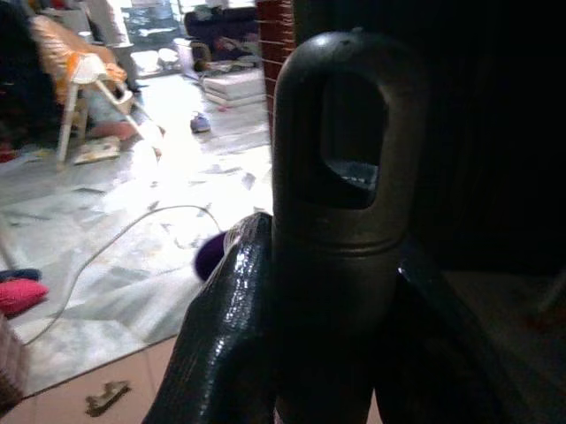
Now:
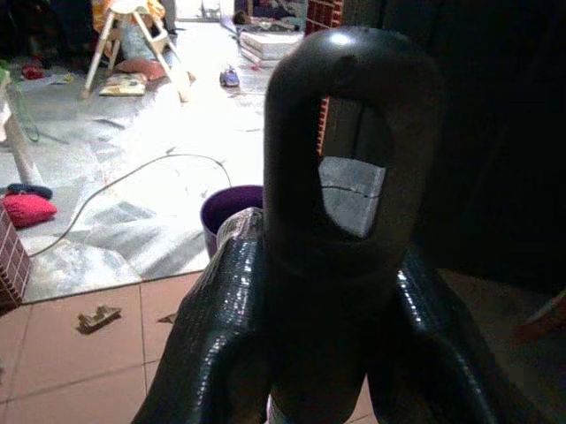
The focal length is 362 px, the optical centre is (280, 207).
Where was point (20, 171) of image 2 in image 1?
[5, 258]
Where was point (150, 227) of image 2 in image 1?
[146, 288]
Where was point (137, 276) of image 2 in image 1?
[141, 342]
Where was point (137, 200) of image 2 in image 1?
[129, 263]
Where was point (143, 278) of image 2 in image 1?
[147, 343]
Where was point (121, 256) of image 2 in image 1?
[121, 324]
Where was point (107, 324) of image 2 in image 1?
[117, 401]
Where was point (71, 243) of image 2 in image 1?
[67, 321]
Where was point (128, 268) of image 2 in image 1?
[130, 336]
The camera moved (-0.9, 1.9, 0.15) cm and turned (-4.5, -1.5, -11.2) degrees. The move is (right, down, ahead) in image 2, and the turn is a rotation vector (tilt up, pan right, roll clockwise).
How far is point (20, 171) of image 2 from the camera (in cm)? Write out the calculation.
In image 1: (5, 258)
Lens distortion: small
Without the rotation = (5, 258) rotated by (4.5, 1.5, 11.2) degrees = (18, 177)
Parallax in y = 177 − 171 = 6 px, too small to triangulate
Depth by eye ≈ 139.9 cm
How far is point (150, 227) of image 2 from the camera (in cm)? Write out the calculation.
In image 1: (146, 288)
Lens distortion: small
Without the rotation = (146, 288) rotated by (4.5, 1.5, 11.2) degrees = (148, 232)
Parallax in y = 232 − 227 = 5 px, too small to triangulate
Depth by eye ≈ 132.1 cm
